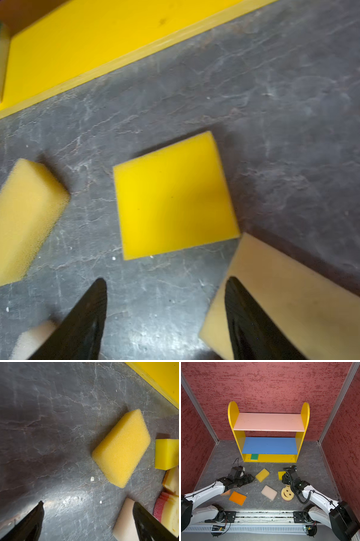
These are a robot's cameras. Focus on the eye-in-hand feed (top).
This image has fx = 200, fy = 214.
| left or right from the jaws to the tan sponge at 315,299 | Right. |
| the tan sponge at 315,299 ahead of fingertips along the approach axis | 5 millimetres. |
